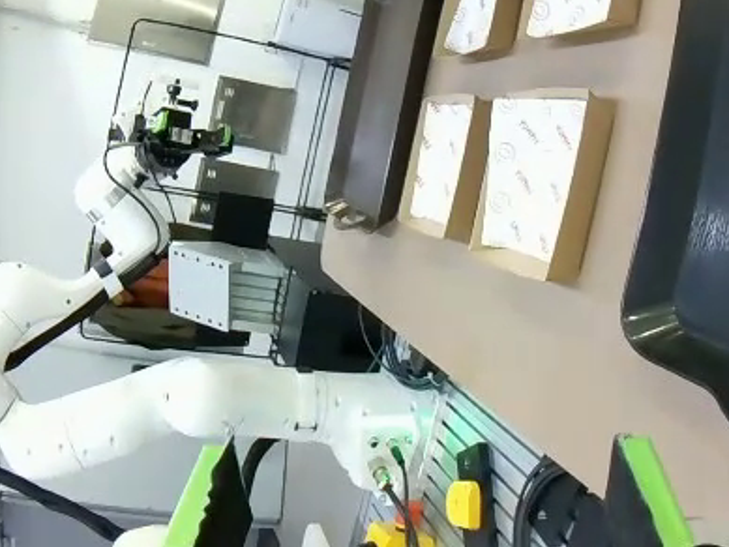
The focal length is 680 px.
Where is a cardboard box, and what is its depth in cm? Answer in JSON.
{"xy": [565, 208], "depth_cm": 48.1}
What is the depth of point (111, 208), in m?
1.008
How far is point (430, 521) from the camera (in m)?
0.938
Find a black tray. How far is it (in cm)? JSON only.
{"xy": [381, 53], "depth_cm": 101.7}
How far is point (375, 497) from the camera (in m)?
1.022
